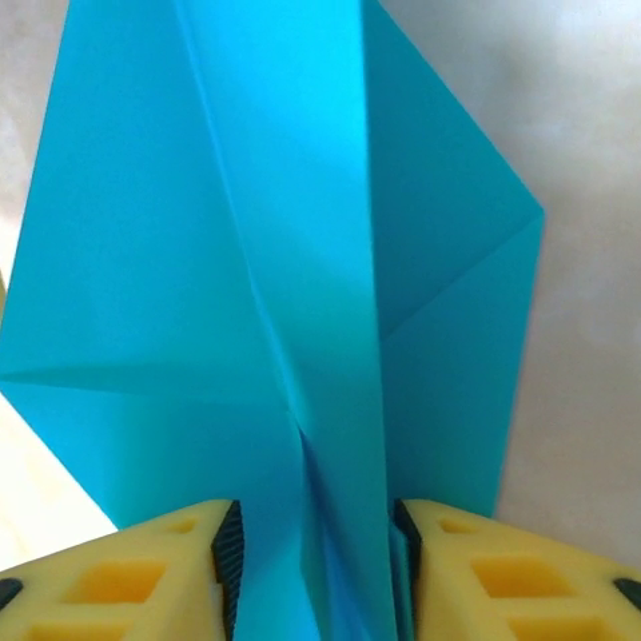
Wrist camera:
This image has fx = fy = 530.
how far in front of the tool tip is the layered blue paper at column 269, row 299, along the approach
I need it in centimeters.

1.4 cm

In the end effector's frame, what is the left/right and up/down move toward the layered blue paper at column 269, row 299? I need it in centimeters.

left 0.8 cm / up 3.7 cm

